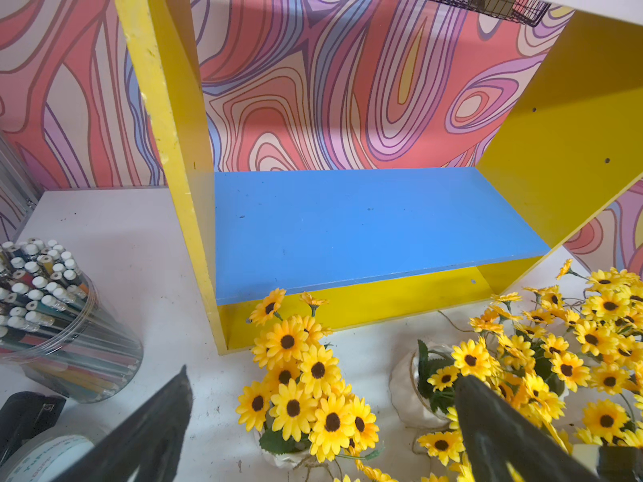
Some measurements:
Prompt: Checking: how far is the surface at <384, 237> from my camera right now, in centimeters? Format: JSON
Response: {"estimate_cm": 37.3}

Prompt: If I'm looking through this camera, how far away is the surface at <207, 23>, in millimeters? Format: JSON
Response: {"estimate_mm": 422}

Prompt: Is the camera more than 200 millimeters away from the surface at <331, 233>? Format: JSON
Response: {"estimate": true}

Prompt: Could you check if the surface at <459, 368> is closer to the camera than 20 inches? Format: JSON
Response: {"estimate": true}

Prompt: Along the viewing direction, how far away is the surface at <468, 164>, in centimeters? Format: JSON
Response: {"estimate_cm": 80.8}

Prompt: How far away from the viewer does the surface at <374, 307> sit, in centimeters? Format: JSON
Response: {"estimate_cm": 46.0}

